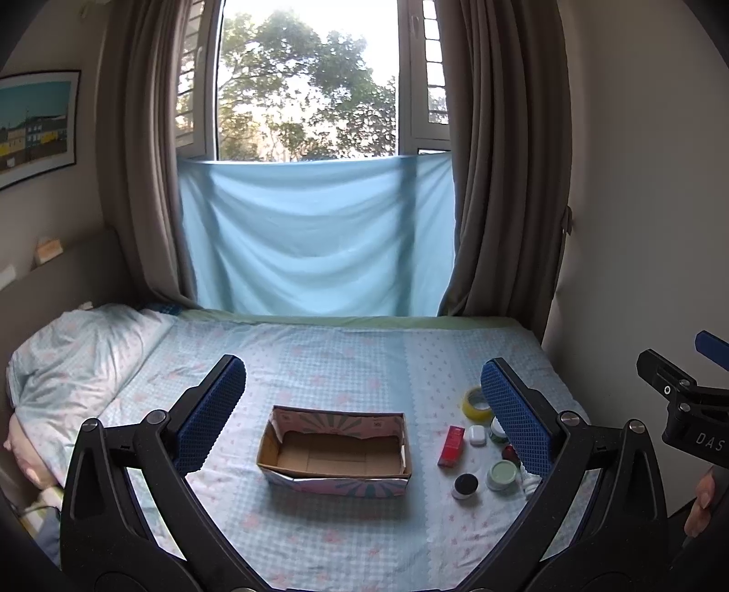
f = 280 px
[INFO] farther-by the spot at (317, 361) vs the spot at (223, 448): 33.6 cm
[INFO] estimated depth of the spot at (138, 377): 72.7 cm
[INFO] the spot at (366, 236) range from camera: 121.7 cm
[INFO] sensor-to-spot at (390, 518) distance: 42.6 cm
